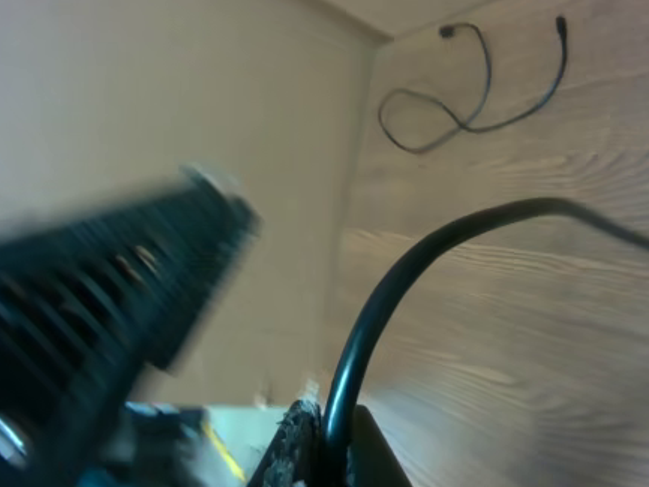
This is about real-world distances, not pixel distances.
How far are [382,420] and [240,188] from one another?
0.47 m

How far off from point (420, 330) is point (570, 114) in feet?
1.21

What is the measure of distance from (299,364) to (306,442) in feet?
3.11

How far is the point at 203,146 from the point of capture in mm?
847

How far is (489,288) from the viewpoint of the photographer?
0.65 meters

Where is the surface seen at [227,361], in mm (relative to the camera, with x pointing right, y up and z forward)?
(-183, -224, 923)

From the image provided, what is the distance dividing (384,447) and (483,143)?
695 millimetres

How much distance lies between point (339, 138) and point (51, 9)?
0.51 meters

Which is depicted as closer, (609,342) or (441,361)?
(609,342)

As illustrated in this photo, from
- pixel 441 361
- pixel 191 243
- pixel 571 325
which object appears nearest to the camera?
pixel 191 243

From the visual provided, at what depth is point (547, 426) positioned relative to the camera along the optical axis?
548 millimetres

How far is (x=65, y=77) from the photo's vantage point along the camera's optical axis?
73.6 cm

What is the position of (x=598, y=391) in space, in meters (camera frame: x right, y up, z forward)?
(0.295, -0.160, 0.507)

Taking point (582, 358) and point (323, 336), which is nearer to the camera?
point (582, 358)

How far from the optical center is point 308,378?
3.317ft

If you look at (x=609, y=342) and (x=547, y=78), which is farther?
(x=547, y=78)

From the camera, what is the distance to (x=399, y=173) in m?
0.86

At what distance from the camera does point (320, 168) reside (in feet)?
3.16

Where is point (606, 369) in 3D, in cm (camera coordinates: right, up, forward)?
(30.1, -13.4, 50.4)

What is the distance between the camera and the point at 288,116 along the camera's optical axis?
916 mm

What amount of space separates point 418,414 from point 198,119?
1.966 ft

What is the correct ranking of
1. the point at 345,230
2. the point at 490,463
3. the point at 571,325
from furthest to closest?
the point at 345,230 > the point at 490,463 > the point at 571,325

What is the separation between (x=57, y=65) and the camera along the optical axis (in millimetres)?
730
